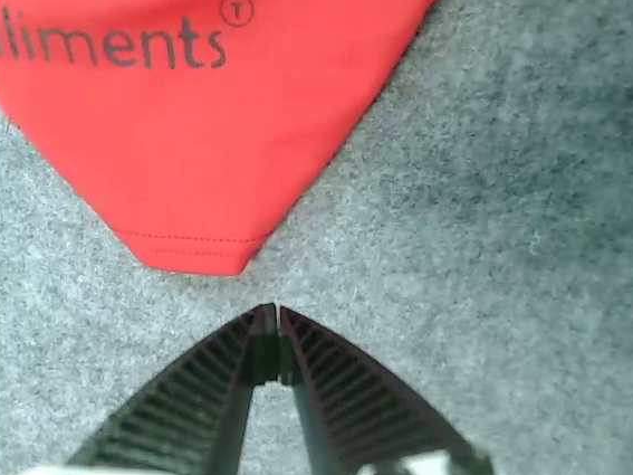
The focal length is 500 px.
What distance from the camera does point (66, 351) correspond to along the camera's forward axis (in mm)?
216

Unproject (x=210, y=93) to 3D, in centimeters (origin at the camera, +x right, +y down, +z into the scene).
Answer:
(-3.6, -4.9, 16.9)

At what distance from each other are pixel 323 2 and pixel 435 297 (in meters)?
0.104

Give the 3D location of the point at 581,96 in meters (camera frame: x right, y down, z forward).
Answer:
(0.083, -0.044, 0.161)

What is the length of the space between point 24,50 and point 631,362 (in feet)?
0.751

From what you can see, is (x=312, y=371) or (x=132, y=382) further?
(x=132, y=382)

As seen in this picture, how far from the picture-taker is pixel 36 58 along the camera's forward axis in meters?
0.171

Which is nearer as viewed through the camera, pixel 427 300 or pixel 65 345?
pixel 427 300

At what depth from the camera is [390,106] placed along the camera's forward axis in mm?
172

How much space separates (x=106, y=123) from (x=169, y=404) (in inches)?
4.53

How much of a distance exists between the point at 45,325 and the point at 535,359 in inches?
7.71

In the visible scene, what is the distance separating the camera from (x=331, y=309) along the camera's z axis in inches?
7.41

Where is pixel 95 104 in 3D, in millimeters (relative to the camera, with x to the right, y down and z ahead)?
(-77, -46, 174)

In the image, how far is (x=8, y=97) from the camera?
17.8 centimetres

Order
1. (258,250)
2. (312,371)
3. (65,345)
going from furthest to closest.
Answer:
(65,345) > (258,250) > (312,371)

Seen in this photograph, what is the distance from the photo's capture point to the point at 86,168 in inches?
6.99

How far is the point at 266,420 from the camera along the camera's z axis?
0.201 m

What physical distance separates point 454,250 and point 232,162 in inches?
3.23

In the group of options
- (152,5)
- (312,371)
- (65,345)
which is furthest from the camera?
(65,345)

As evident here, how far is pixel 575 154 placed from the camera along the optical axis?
16.3 centimetres

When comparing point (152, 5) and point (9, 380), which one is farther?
point (9, 380)

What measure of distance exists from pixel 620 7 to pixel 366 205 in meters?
0.098

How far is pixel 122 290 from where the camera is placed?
0.673 feet
